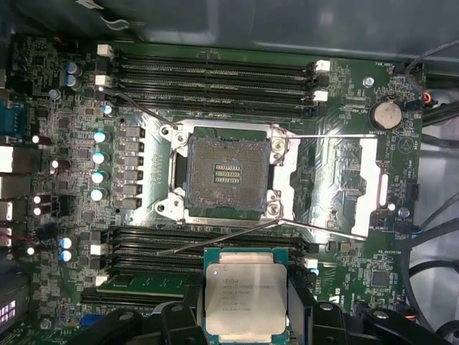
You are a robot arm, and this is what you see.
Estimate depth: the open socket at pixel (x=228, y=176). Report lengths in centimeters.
20.7cm
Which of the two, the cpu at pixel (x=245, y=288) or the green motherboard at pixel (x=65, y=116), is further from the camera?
the green motherboard
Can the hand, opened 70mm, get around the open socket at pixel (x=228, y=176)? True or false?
false
